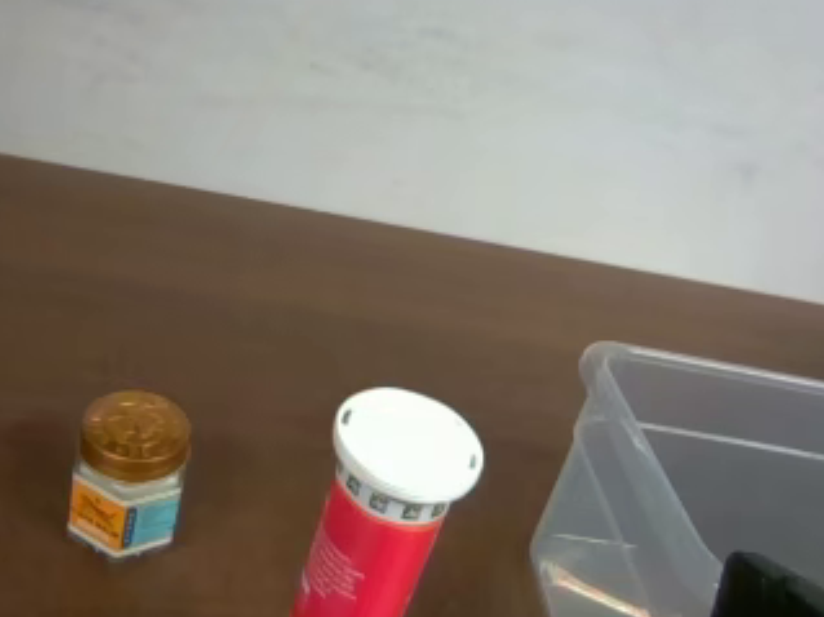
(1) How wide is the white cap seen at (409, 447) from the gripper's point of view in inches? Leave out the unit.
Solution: 1.3
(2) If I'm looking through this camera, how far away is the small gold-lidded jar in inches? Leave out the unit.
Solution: 11.8
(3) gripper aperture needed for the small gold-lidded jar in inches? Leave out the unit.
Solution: 1.5
